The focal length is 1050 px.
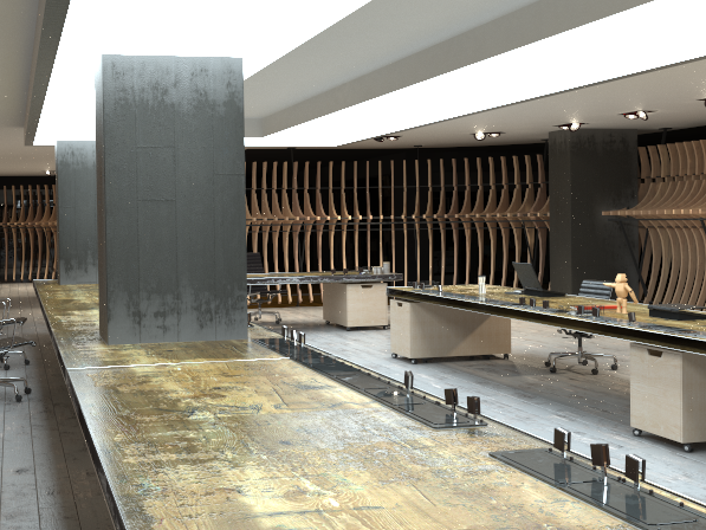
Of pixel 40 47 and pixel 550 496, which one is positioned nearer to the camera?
pixel 550 496

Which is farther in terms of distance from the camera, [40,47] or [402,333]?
[402,333]

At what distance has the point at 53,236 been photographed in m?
26.3

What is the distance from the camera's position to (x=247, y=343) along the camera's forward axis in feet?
21.1

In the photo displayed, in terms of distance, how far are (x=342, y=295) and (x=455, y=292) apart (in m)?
3.89

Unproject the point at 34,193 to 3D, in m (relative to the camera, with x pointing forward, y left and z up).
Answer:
(28.76, 8.91, 2.00)

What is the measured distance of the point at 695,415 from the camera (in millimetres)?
6793

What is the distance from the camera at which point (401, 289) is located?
11.1m

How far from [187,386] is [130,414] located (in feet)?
2.33

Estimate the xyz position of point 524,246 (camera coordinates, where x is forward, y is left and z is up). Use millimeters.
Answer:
(23649, -3781, 412)

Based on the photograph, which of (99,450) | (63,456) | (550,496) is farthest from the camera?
(63,456)

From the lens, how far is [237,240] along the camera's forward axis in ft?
21.7

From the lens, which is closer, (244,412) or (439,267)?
(244,412)

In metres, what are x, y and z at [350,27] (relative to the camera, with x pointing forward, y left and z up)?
(6.96, 0.02, 1.58)

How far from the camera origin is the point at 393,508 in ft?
9.04

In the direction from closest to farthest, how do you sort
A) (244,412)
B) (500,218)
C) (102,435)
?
(102,435), (244,412), (500,218)

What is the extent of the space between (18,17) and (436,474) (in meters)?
4.48

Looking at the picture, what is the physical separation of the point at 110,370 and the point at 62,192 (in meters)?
7.96

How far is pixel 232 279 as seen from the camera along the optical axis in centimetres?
662

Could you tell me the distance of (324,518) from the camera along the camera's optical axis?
8.71ft

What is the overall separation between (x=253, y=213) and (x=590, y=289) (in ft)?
28.1

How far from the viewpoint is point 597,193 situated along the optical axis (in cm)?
1578

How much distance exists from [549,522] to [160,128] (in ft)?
14.5
